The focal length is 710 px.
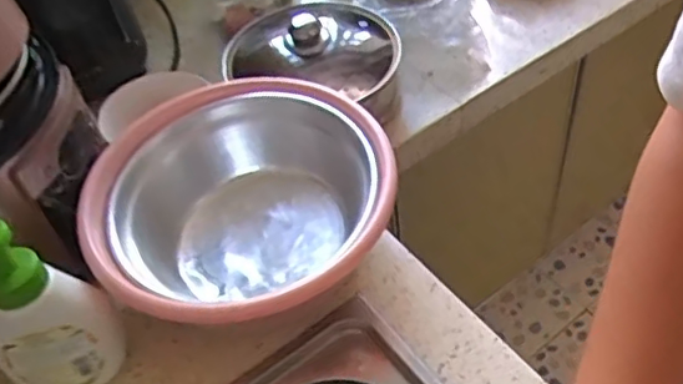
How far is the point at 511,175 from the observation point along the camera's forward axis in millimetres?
1328

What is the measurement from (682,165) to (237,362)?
1.428 ft

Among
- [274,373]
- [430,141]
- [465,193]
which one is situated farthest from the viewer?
[465,193]

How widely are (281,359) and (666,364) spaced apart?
1.229ft

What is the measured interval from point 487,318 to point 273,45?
2.774ft

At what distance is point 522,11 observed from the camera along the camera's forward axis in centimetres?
96.2

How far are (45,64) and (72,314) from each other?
0.763 feet

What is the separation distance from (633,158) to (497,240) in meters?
0.38

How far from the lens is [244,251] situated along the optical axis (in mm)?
735

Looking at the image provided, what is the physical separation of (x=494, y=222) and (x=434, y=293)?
2.348ft

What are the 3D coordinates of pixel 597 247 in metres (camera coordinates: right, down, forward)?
(0.569, 0.124, 1.542)

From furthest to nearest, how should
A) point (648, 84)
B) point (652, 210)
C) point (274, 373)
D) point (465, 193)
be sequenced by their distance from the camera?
point (648, 84)
point (465, 193)
point (274, 373)
point (652, 210)

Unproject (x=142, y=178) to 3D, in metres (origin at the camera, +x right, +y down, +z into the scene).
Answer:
(-0.196, -0.013, 0.731)

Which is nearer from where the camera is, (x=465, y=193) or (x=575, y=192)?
(x=465, y=193)

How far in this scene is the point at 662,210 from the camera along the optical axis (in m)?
0.41

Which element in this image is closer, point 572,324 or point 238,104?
point 238,104

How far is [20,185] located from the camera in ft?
2.09

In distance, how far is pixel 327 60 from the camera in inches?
34.95

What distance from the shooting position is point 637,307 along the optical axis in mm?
395

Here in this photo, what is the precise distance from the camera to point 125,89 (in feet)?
2.75

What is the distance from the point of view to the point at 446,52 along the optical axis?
0.92 meters

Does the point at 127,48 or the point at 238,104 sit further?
the point at 127,48

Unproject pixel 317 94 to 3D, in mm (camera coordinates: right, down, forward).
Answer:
(-24, -101, 741)
